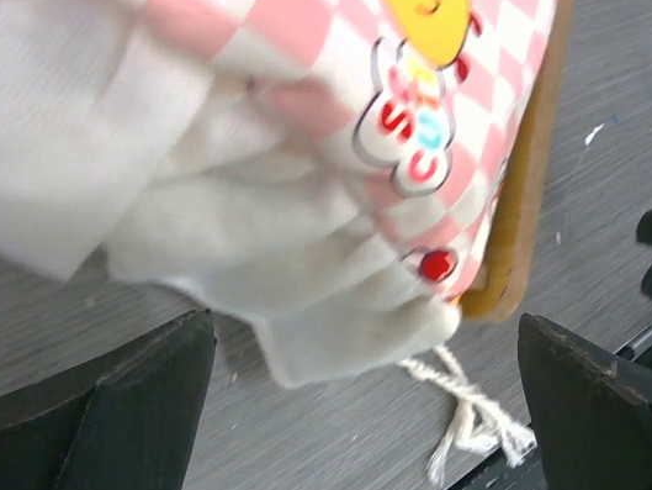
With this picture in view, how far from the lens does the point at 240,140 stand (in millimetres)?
132

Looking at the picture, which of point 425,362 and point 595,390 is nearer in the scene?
point 595,390

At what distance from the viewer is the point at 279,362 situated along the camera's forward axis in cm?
23.3

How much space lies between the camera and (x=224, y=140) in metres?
0.13

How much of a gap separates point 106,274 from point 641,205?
0.37m

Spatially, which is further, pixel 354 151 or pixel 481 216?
pixel 481 216

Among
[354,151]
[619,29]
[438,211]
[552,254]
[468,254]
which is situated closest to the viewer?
[354,151]

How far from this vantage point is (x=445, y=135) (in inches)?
5.58

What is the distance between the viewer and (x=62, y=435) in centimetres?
8.0

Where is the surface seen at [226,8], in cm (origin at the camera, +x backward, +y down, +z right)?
(-10.5, -4.5, -1.9)

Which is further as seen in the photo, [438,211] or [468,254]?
[468,254]

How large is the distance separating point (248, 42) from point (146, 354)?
0.07 metres

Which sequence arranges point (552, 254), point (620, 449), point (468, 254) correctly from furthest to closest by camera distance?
point (552, 254) > point (468, 254) > point (620, 449)

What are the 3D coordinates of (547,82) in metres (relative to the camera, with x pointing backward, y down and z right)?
(-0.206, -0.065, 0.088)

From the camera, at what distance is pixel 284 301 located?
0.587 ft

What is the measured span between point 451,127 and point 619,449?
91 millimetres

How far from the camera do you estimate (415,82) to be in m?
0.14

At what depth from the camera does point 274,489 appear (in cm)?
25.5

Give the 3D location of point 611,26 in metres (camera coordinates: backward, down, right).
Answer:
(-0.399, -0.169, 0.222)

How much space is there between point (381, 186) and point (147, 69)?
0.201 feet

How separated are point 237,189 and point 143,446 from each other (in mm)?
70

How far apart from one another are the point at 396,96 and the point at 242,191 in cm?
4.9

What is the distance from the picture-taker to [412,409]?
0.954ft
